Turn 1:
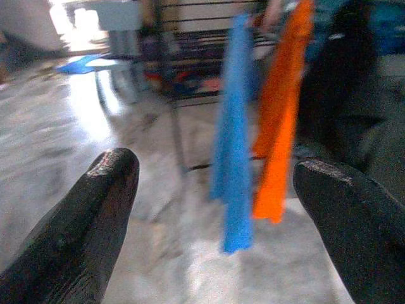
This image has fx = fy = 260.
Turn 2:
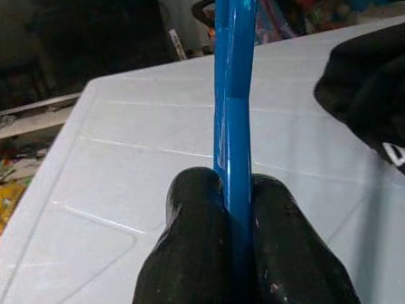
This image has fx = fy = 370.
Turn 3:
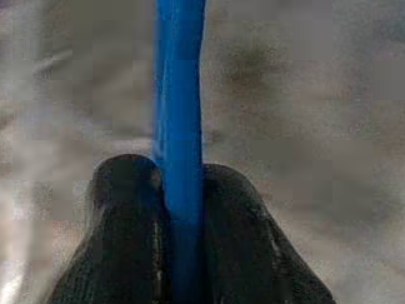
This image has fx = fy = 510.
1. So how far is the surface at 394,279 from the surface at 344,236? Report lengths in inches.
3.8 inches
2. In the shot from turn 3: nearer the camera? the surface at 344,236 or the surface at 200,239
the surface at 200,239
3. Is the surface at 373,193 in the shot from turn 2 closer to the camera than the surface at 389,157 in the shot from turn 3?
yes
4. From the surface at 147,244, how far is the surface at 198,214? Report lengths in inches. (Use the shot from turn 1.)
9.1 inches
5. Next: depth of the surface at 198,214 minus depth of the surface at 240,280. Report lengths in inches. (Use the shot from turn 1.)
8.3 inches
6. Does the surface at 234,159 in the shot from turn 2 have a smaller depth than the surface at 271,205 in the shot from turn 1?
yes
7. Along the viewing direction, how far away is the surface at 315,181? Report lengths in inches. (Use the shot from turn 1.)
3.5 inches
